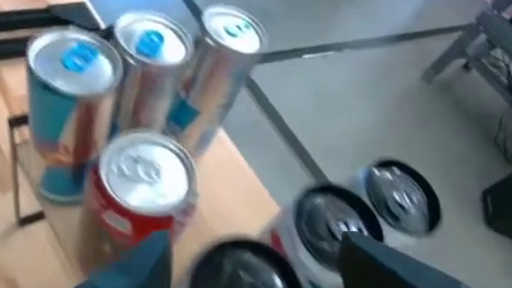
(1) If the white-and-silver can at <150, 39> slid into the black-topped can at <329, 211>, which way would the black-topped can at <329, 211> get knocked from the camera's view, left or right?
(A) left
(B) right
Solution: B
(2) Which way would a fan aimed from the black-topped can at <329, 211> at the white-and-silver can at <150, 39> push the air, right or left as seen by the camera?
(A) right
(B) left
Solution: B
